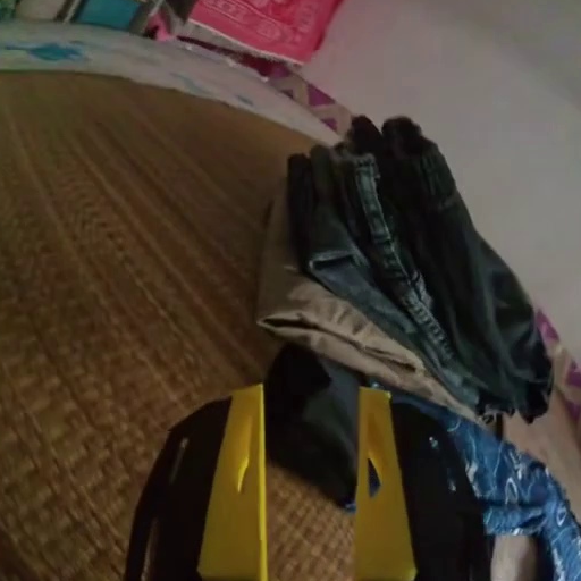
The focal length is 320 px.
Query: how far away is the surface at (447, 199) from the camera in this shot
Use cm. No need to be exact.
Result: roughly 36 centimetres
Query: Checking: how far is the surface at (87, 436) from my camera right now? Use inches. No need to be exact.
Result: roughly 8 inches
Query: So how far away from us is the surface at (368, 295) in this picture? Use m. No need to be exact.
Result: roughly 0.43 metres
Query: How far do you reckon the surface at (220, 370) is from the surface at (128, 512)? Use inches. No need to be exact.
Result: roughly 6 inches
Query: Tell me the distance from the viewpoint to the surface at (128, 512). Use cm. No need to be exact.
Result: roughly 18 centimetres
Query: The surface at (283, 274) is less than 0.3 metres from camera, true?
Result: no
